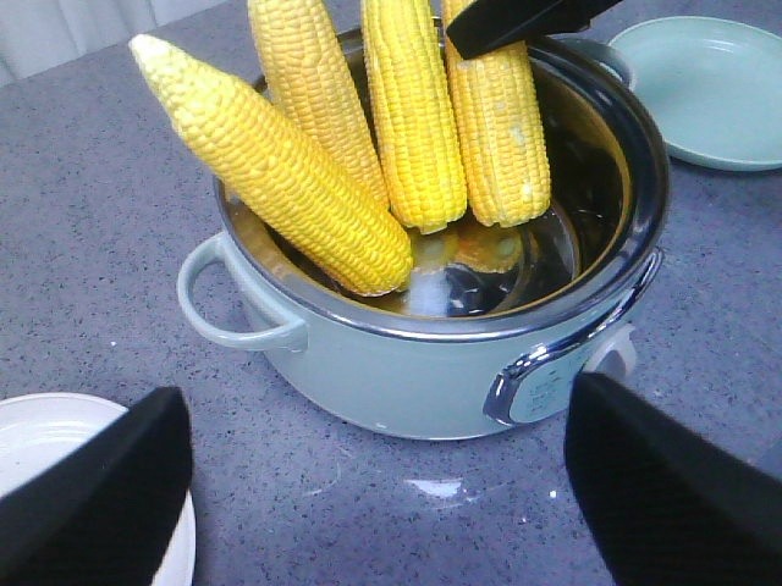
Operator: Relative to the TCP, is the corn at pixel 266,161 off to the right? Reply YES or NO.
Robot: NO.
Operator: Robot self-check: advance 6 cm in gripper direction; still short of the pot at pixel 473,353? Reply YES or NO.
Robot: YES.
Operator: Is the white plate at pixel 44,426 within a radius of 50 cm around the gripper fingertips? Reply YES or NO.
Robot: YES.
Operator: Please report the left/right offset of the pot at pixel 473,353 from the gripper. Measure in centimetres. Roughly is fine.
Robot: 4 cm right.
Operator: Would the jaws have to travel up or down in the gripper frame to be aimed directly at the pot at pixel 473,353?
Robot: Down.
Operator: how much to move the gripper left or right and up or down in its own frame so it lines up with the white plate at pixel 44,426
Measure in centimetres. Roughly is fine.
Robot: 20 cm left; 15 cm down.
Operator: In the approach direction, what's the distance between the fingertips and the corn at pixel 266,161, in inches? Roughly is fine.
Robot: Around 7 in.
